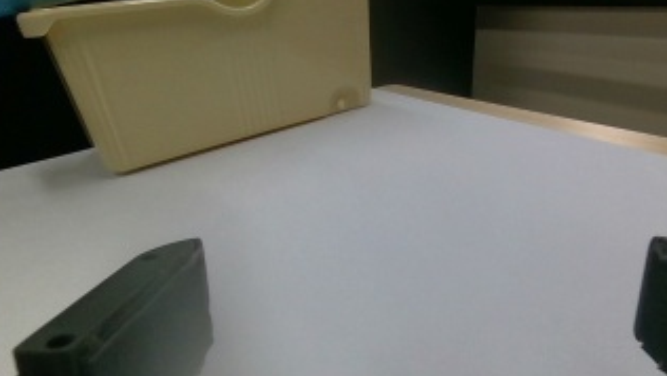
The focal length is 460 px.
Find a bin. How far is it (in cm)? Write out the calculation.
Position in the image: (210, 62)
Edge pixels: (69, 93), (368, 35)
Span in pixels = √((368 − 69)² + (93 − 35)²) = 305 px
True span ≈ 32.5 cm
Depth = focal length × true span / span in pixels = 460 × 32.5 / 305 = 49.0 cm
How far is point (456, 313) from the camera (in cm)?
24.7
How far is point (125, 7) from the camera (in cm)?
39.8
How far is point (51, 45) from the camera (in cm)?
38.4
